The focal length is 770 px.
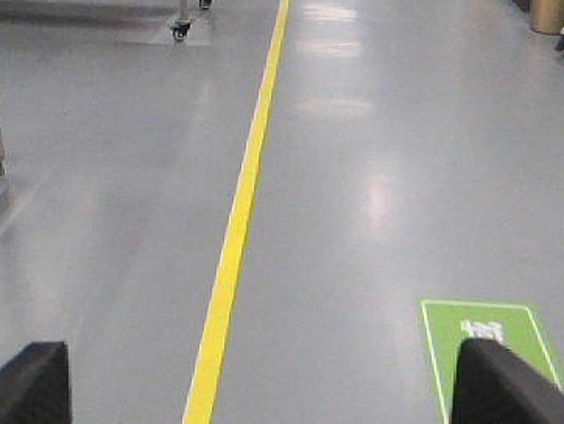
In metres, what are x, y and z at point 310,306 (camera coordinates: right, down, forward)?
(0.072, 0.237, 1.932)

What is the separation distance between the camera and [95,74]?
353.7 cm

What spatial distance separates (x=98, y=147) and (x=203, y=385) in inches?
54.59

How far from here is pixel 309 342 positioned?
1.80 m

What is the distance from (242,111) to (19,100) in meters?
0.93

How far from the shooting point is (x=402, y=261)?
2.15 m

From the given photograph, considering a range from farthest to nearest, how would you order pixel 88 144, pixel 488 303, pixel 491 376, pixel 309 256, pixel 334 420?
pixel 88 144, pixel 309 256, pixel 488 303, pixel 334 420, pixel 491 376

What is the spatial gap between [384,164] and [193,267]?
0.95 metres

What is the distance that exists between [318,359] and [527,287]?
0.65m

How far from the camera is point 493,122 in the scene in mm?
3150

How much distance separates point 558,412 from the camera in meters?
0.10

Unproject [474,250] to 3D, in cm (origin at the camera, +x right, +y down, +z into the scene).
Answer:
(54.8, 10.9, 221.5)

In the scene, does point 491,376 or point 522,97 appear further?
point 522,97

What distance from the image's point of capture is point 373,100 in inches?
131.00

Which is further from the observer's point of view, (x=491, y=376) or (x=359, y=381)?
(x=359, y=381)

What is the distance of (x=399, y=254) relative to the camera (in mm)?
2181

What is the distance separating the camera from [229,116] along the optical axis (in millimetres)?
3103

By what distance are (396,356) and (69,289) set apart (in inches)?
33.01

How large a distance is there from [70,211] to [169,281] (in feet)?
1.69

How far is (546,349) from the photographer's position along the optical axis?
71.56 inches

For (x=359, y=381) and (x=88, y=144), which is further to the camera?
(x=88, y=144)

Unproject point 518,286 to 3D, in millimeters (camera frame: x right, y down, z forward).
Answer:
(622, 196, 2058)

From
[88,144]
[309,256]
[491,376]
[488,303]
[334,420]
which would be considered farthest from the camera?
[88,144]
